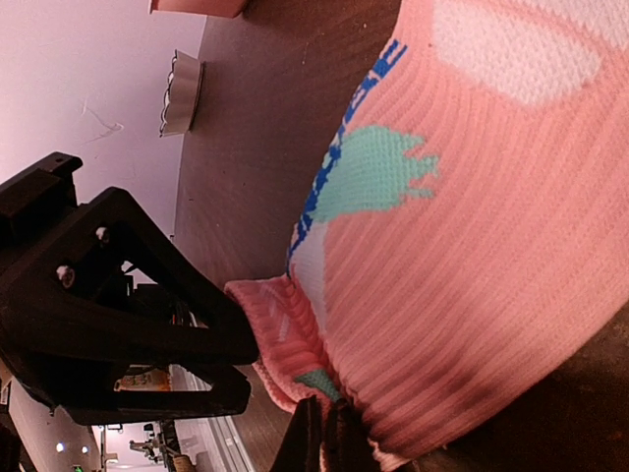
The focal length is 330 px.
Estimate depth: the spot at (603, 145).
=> Somewhere near 0.038 m.
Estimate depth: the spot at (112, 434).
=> Somewhere near 2.924 m.
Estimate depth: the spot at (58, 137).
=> Somewhere near 0.483 m.
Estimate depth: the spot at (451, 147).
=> Somewhere near 0.064 m.
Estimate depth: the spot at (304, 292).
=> Somewhere near 0.110 m.
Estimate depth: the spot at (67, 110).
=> Somewhere near 0.478 m.
